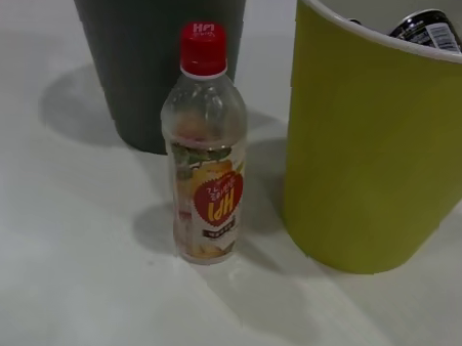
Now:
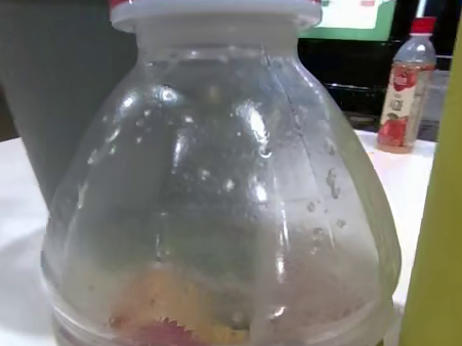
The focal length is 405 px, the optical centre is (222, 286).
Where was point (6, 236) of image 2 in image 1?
[57, 71]
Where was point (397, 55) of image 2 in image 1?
out of view
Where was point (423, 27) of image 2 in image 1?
out of view
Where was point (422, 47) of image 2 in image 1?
out of view
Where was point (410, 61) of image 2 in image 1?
out of view
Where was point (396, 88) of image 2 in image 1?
out of view
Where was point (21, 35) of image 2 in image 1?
out of view
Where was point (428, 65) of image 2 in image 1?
out of view
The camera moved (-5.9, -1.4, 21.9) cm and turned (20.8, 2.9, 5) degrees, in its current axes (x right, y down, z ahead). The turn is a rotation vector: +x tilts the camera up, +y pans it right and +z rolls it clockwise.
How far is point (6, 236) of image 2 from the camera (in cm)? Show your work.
Match in image 1: (57, 71)
Lens distortion: small
With the camera's turn undone = (57, 71) rotated by (-20.8, -2.9, -5) degrees = (41, 247)
Disparity in x = 41 - 6 = 35 px
Pixels from centre = 41 - 222 = -181 px
Depth = (focal length × move right - pixels from centre × move ahead) / disparity = (405 × (-5.9) - (-181) × 21.9) / 35 = (-2389.5 - (-3963.9)) / 35 = 1574.4 / 35 = 45.0 cm
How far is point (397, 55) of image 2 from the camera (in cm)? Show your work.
Match in image 1: out of view, so can't triangulate
Estimated depth ≈ 69.8 cm
